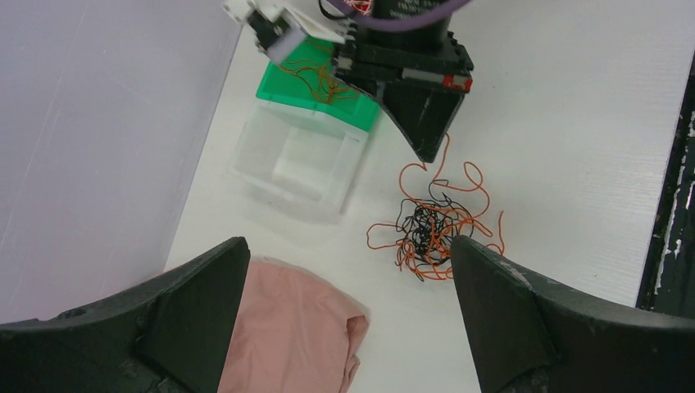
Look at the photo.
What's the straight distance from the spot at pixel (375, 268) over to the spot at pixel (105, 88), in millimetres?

528

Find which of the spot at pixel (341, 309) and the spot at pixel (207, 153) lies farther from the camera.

spot at pixel (207, 153)

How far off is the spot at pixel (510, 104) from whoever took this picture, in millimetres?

406

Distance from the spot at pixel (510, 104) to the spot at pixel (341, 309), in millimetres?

315

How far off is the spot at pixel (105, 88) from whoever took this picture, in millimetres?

575

